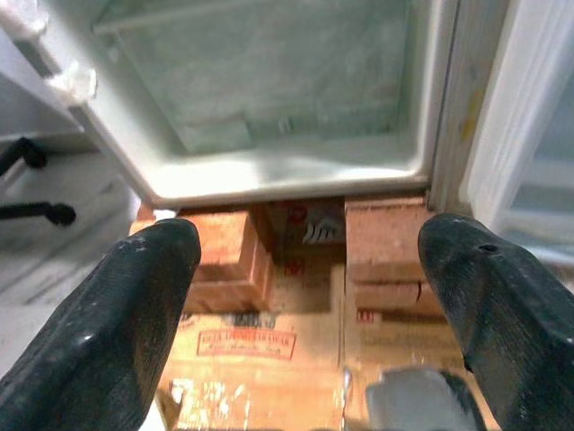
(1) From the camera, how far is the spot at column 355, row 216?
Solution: 54.1 cm
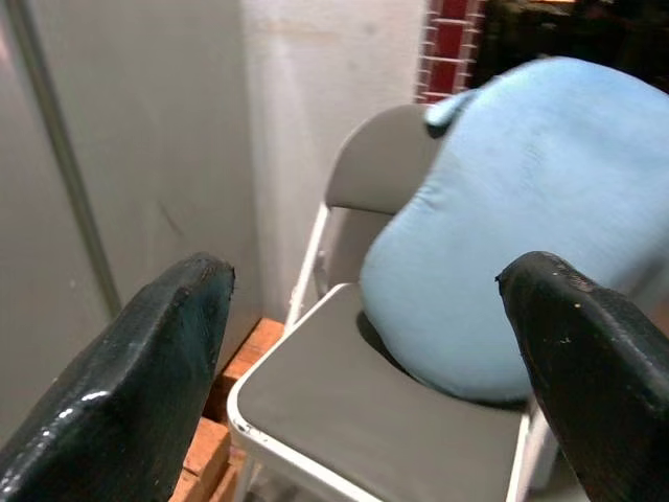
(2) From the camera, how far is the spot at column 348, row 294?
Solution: 84.4 cm
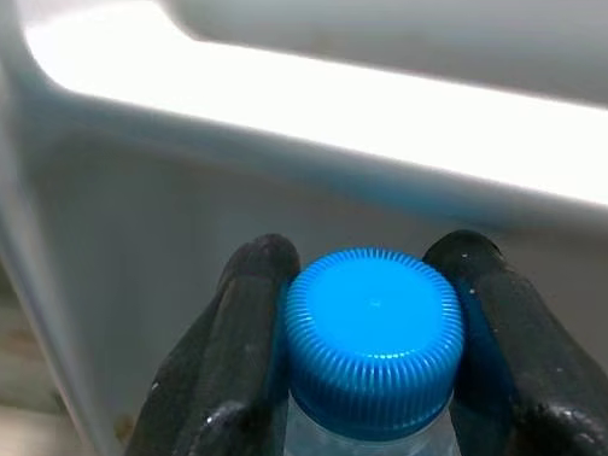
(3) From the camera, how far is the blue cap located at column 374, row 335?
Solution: 7.1 cm
